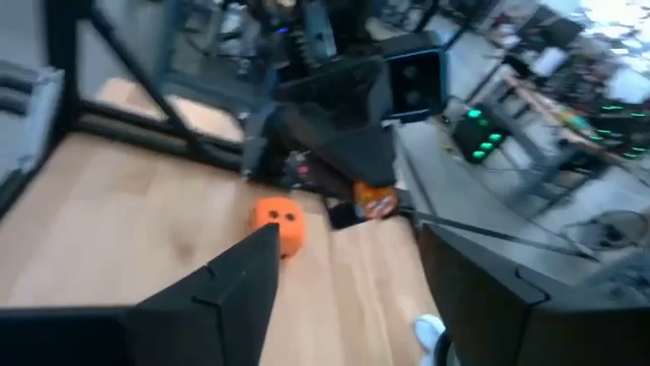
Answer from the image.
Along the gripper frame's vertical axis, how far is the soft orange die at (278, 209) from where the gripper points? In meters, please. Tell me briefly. Shift 0.175 m down.
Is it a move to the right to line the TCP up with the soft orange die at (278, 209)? nope
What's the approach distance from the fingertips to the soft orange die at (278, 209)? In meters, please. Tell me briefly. Roughly 0.395 m.
